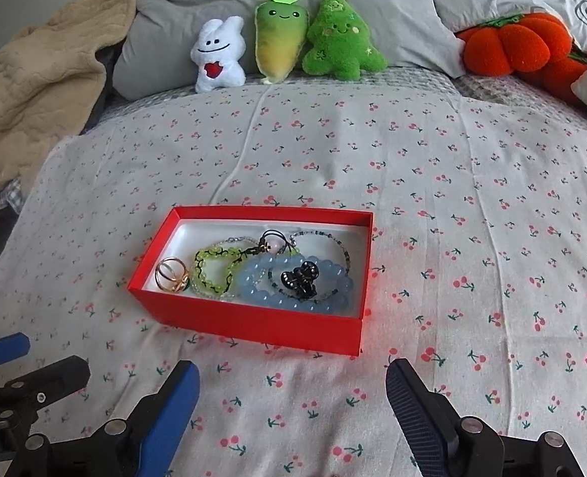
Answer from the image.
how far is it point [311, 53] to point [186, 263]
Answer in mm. ~504 mm.
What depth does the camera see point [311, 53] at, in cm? ~53.9 cm.
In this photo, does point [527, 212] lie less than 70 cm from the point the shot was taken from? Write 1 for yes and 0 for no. 1
